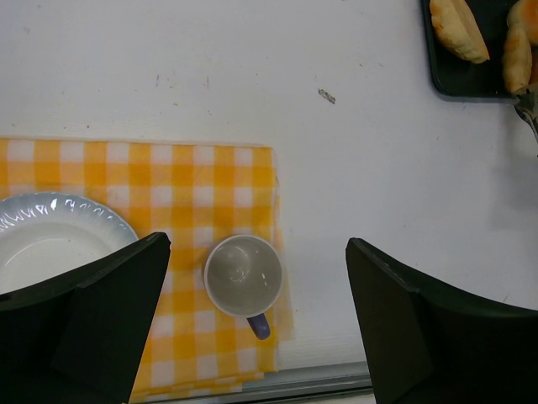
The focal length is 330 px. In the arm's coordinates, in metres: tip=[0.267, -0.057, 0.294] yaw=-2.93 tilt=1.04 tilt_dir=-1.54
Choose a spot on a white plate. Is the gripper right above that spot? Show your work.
White plate: at (53, 231)
Spot straight below the gripper: (200, 246)
Gap right in the image ≈ -0.160 m
Gap up in the image ≈ 0.014 m
Image right, in the arm's axes = (cos(yaw), sin(yaw)) = (cos(-2.93), sin(-2.93)) = (-0.978, -0.210)
Image up, in the arm's axes = (-sin(yaw), cos(yaw)) = (0.210, -0.978)
Move = gap right × image right + gap up × image up = -0.160 × (-0.978, -0.210) + 0.014 × (0.210, -0.978) = (0.159, 0.020) m
New position = tip + move = (0.267, -0.057) + (0.159, 0.020) = (0.426, -0.037) m
Length of the move = √(0.159² + 0.020²) = 0.160 m
Lined up (within 0.02 m)? 0.160 ≥ 0.02, so no
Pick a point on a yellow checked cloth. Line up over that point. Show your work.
Yellow checked cloth: at (200, 194)
Spot straight below the gripper: (200, 246)
Gap right in the image ≈ -0.004 m
Gap up in the image ≈ 0.064 m
Image right, in the arm's axes = (cos(yaw), sin(yaw)) = (cos(-2.93), sin(-2.93)) = (-0.978, -0.210)
Image up, in the arm's axes = (-sin(yaw), cos(yaw)) = (0.210, -0.978)
Move = gap right × image right + gap up × image up = -0.004 × (-0.978, -0.210) + 0.064 × (0.210, -0.978) = (0.017, -0.062) m
New position = tip + move = (0.267, -0.057) + (0.017, -0.062) = (0.284, -0.119) m
Length of the move = √(0.017² + (-0.062)²) = 0.064 m
Lined up to begin with (within 0.02 m)? 0.064 ≥ 0.02, so no
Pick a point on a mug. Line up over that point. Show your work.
Mug: at (244, 275)
Spot straight below the gripper: (200, 246)
Gap right in the image ≈ 0.050 m
Gap up in the image ≈ -0.034 m
Image right, in the arm's axes = (cos(yaw), sin(yaw)) = (cos(-2.93), sin(-2.93)) = (-0.978, -0.210)
Image up, in the arm's axes = (-sin(yaw), cos(yaw)) = (0.210, -0.978)
Move = gap right × image right + gap up × image up = 0.050 × (-0.978, -0.210) + (-0.034) × (0.210, -0.978) = (-0.056, 0.023) m
New position = tip + move = (0.267, -0.057) + (-0.056, 0.023) = (0.211, -0.034) m
Length of the move = √((-0.056)² + 0.023²) = 0.061 m
Lined up to begin with (within 0.02 m)? 0.061 ≥ 0.02, so no
